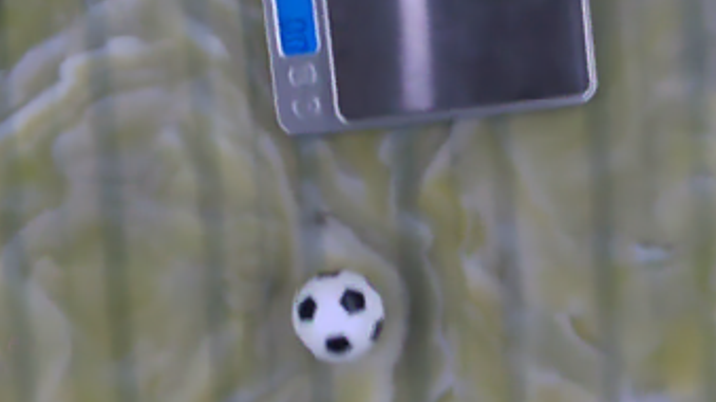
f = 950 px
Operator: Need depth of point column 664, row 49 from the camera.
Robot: Around 15.0 in.
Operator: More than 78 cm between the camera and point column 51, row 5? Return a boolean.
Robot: false
